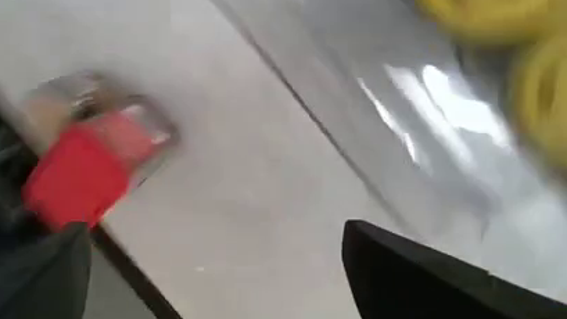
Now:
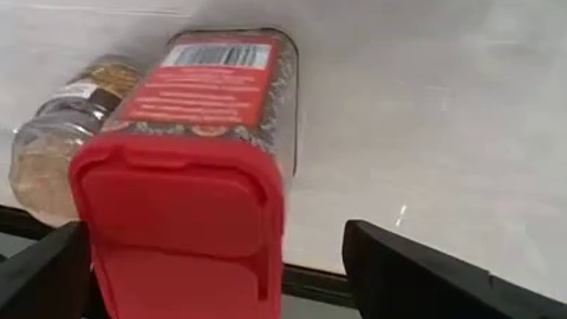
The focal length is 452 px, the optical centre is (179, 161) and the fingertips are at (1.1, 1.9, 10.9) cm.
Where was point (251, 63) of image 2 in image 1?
[152, 135]
